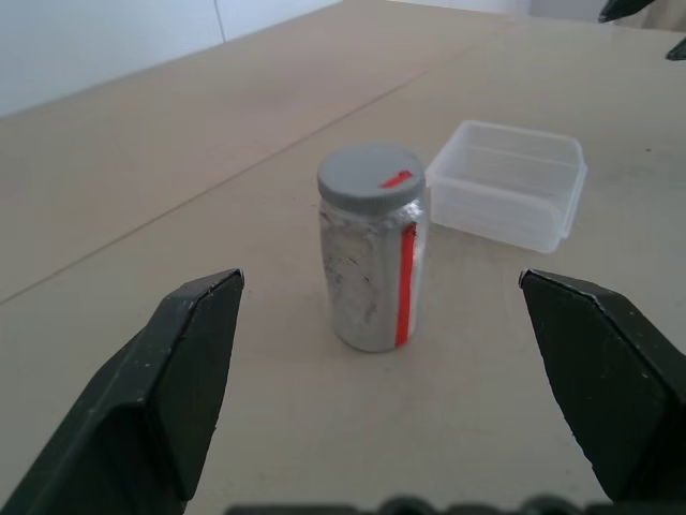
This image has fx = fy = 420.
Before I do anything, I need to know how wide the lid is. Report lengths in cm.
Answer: Somewhere near 4.9 cm.
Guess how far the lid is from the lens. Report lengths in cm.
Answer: 19.4 cm from the camera.
